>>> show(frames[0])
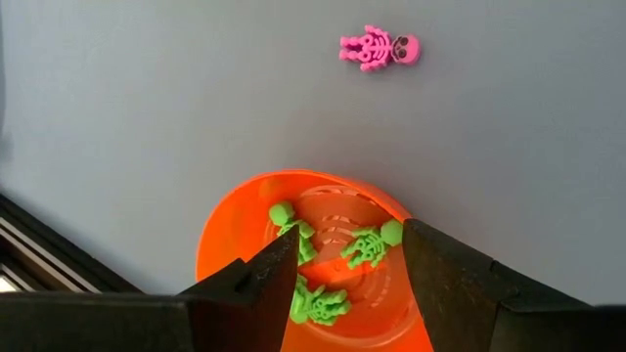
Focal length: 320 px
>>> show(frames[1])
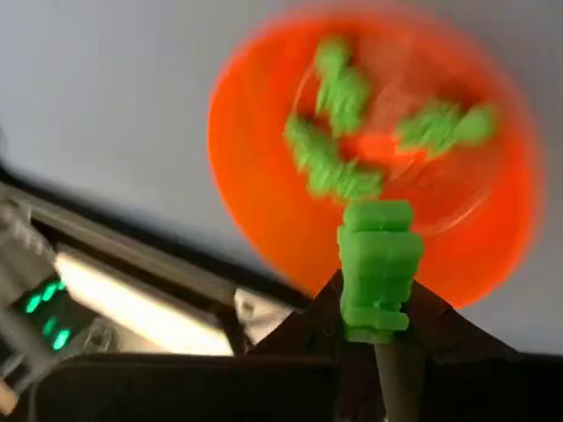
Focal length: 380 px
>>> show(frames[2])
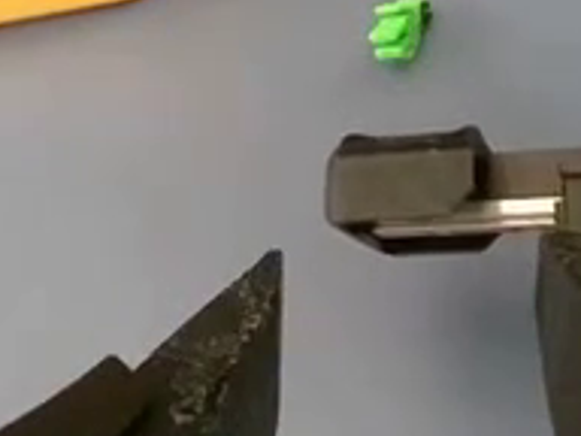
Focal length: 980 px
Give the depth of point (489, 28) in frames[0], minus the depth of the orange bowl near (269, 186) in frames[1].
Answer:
-4.8 cm
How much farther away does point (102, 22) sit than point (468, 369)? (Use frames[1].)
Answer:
approx. 16.7 cm
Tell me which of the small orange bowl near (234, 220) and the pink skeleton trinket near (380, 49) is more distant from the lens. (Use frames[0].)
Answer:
the small orange bowl
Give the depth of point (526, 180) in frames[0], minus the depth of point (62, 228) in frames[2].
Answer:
-20.9 cm
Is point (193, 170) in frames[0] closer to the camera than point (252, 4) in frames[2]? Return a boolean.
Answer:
true
